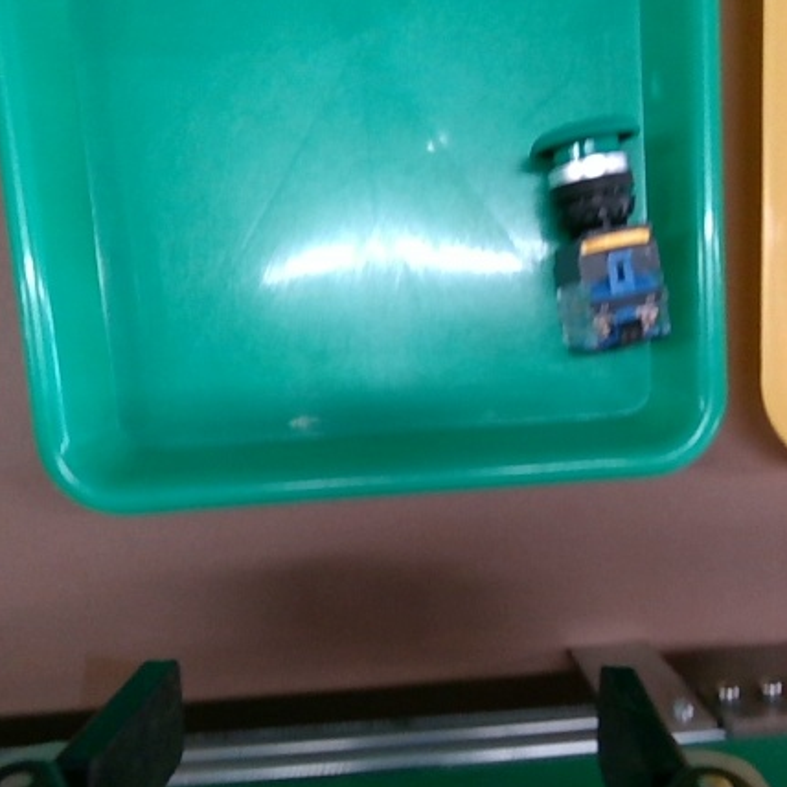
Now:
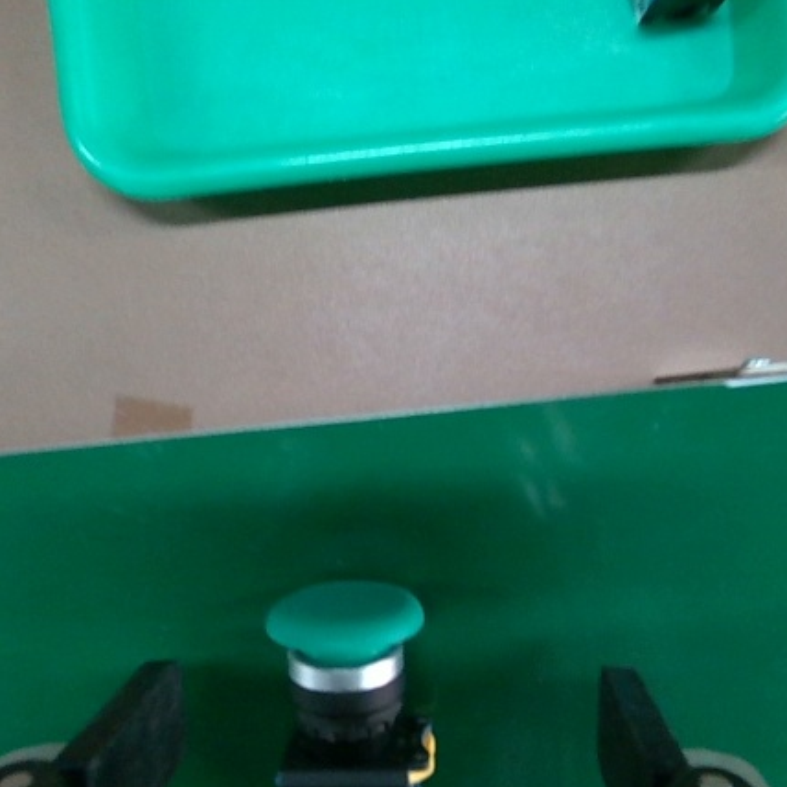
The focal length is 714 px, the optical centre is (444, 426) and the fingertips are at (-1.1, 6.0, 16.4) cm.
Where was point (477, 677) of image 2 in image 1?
out of view
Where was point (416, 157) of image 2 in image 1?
[367, 487]
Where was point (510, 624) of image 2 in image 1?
out of view
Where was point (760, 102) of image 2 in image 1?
[666, 445]
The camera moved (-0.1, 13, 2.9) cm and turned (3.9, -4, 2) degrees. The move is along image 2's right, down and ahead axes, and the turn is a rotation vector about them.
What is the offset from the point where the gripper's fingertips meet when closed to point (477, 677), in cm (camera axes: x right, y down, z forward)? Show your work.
In image 1: out of view, so can't triangulate
Depth: about 19.4 cm
Right of the camera = (x - centre x) * depth / focal length = (477 - 444) * 19.4 / 714 = 0.9 cm
Down from the camera = (y - centre y) * depth / focal length = (677 - 426) * 19.4 / 714 = 6.8 cm
Offset = (right, down, depth) - fingertips = (0.9, 6.8, 19.4) - (-1.1, 6.0, 16.4) = (2.0, 0.8, 3.0) cm
Between the fingers? no
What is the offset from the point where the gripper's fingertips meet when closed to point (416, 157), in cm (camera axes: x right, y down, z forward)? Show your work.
In image 1: (367, 487)
Lens distortion: small
Without the rotation = (367, 487) rotated by (-3.9, 4, -2) degrees = (420, 538)
Parallax in y = 538 - 157 = 381 px
Pixels from centre = 538 - 426 = 112 px
Depth = (focal length * move down - pixels from centre * move ahead) / parallax = (714 * 13 - 112 * 2.9) / 381 = (9282 - 324.8) / 381 = 8957.2 / 381 = 23.5 cm
Right of the camera = (x - centre x) * depth / focal length = (416 - 444) * 23.5 / 714 = -0.9 cm
Down from the camera = (y - centre y) * depth / focal length = (157 - 426) * 23.5 / 714 = -8.9 cm
Offset = (right, down, depth) - fingertips = (-0.9, -8.9, 23.5) - (-1.1, 6.0, 16.4) = (0.2, -14.9, 7.1) cm
Between the fingers? no
